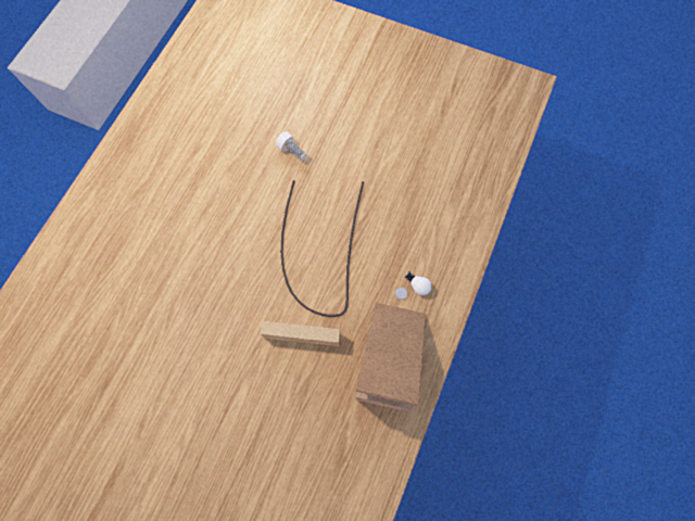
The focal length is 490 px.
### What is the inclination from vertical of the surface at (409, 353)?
around 52°

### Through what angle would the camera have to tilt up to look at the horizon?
around 72°

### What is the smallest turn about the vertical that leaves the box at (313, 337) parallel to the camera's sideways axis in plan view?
around 6°

